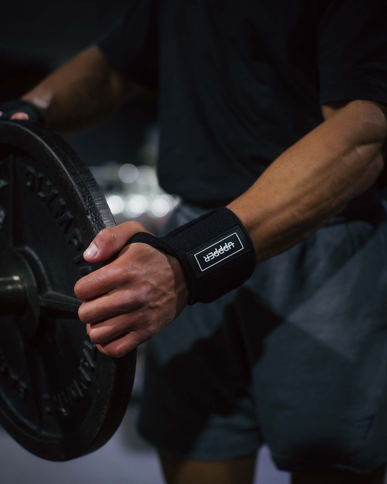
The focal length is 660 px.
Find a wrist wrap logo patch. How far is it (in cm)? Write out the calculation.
Position in the image: (218, 251)
Opposite edges: (192, 266), (244, 237)
Size in pixels = sqrt((244 - 192)^2 + (266 - 237)^2) = 60 px
Actual size ≈ 4.5 cm
Distance from the camera = focal length * actual size / size in pixels = 660 * 4.5 / 60 = 49.5 cm
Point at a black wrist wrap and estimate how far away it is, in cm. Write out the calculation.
Position in the image: (209, 253)
Opposite edges: (135, 234), (254, 266)
Size in pixels = sqrt((254 - 135)^2 + (266 - 234)^2) = 123 px
Actual size ≈ 9.5 cm
Distance from the camera = focal length * actual size / size in pixels = 660 * 9.5 / 123 = 51.0 cm
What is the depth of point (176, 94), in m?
0.75
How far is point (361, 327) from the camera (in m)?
0.66
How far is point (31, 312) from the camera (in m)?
0.59
